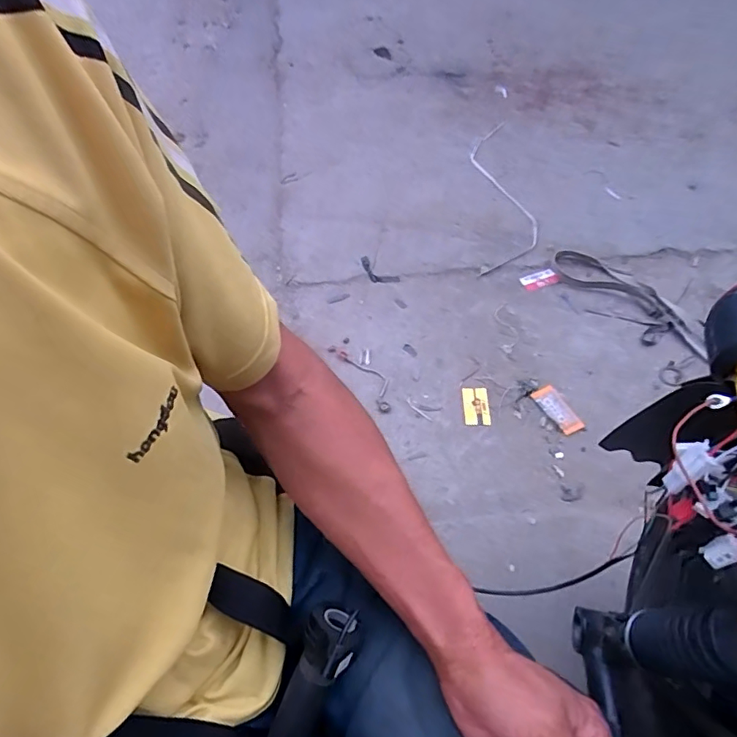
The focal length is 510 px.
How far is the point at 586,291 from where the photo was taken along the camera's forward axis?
1.18 meters

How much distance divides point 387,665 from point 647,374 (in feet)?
2.92

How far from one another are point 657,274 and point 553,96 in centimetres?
79.5

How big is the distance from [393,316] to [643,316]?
0.56 m

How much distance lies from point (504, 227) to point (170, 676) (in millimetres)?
1204

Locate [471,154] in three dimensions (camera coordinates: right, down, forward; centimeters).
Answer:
(29.5, -61.1, 144.8)

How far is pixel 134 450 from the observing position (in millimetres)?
253

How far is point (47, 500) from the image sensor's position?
218mm

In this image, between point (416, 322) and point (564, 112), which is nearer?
point (416, 322)

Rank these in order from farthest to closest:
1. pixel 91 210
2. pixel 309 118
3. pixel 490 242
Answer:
pixel 309 118 → pixel 490 242 → pixel 91 210

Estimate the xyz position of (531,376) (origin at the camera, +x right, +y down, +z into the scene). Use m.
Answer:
(0.343, 0.018, 1.065)

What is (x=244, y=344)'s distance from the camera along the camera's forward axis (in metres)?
0.34

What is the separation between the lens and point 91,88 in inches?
8.24

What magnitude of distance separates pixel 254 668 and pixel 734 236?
1436 mm

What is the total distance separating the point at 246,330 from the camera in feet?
1.12

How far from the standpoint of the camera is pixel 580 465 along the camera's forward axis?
37.22 inches

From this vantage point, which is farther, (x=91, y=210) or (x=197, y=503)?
(x=197, y=503)

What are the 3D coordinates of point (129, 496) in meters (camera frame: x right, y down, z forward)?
(-0.122, 0.065, 0.258)

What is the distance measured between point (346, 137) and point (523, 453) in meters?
1.09

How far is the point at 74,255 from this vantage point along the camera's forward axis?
221 millimetres

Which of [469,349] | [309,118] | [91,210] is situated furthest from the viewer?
[309,118]

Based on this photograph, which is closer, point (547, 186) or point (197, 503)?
point (197, 503)

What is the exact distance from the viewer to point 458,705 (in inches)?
13.87
